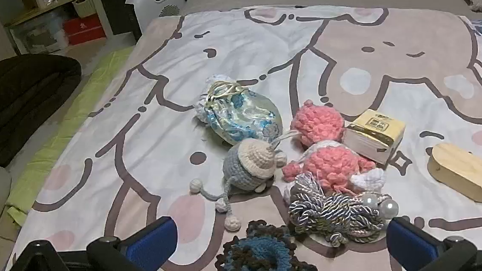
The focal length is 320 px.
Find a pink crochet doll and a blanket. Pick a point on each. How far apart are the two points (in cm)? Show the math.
Pink crochet doll: at (316, 124), depth ≈ 34.5 cm
Blanket: at (423, 66), depth ≈ 47.3 cm
Difference across the image ≈ 22.2 cm
Depth difference = 47.3 - 34.5 = 12.8 cm
Straight-line distance = √(difference across the image² + depth difference²) = √(22.2² + 12.8²) = 25.6 cm
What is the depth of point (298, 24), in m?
0.590
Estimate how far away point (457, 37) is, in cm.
51.4
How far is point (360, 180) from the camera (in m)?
0.303
